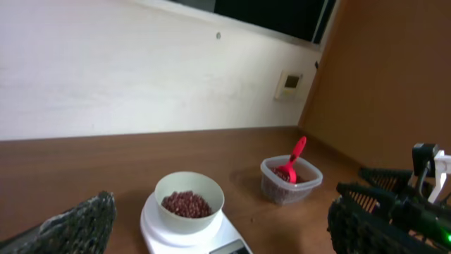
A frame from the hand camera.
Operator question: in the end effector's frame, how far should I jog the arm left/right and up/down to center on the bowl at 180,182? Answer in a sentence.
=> It's 3.4 in left and 8.5 in down.
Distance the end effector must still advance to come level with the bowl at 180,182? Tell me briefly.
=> Approximately 11.0 in.
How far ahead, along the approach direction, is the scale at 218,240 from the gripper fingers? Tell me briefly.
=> 7.8 in along the approach axis.
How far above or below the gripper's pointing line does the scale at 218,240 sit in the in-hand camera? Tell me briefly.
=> 10.9 in down relative to the gripper axis.
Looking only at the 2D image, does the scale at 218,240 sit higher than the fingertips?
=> No.
